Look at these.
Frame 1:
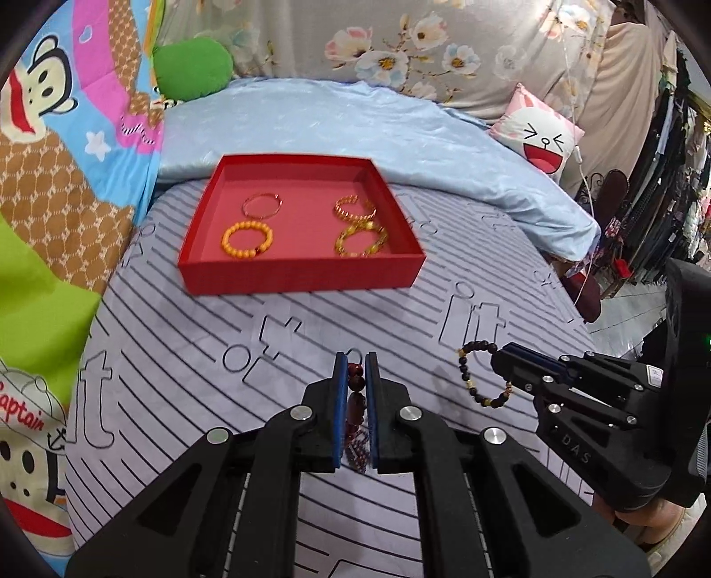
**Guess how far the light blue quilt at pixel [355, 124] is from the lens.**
567 millimetres.

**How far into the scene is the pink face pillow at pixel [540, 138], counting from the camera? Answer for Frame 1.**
803 millimetres.

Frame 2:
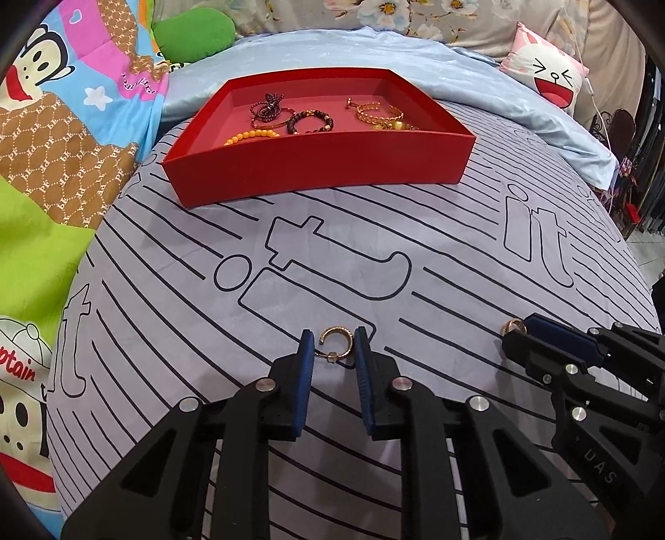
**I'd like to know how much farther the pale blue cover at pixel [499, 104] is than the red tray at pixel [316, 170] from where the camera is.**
142 millimetres.

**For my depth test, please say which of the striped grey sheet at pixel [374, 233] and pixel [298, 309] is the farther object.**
The striped grey sheet at pixel [374, 233].

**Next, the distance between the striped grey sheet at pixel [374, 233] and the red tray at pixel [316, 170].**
62 millimetres.

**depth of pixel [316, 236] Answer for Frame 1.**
329 millimetres.

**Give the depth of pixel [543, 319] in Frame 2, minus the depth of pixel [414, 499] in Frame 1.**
-53 millimetres.

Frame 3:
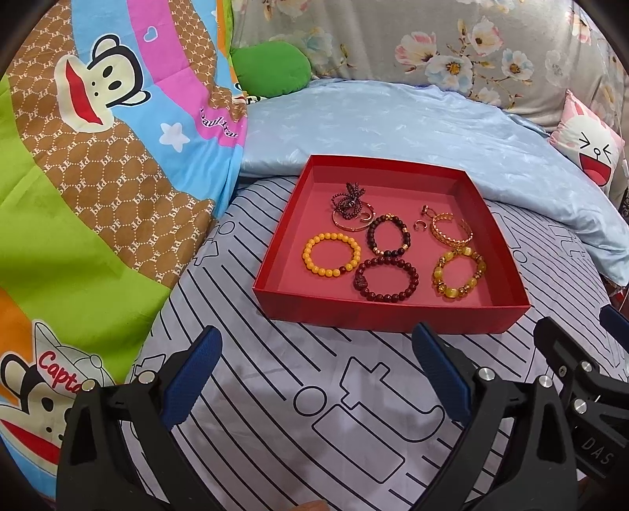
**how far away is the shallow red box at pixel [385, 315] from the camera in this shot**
174 millimetres.

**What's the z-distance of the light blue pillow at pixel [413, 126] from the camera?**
459 millimetres.

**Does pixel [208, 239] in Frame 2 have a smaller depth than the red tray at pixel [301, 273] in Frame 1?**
Yes.

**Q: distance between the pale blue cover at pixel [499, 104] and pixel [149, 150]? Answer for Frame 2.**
586 millimetres.

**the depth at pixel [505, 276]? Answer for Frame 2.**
147 millimetres.

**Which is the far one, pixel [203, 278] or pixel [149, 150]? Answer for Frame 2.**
Pixel [149, 150].

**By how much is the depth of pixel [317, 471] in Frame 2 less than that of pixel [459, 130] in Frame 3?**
378 millimetres.

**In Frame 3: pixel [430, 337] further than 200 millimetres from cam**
No.

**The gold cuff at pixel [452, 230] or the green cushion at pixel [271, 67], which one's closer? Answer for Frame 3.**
The gold cuff.

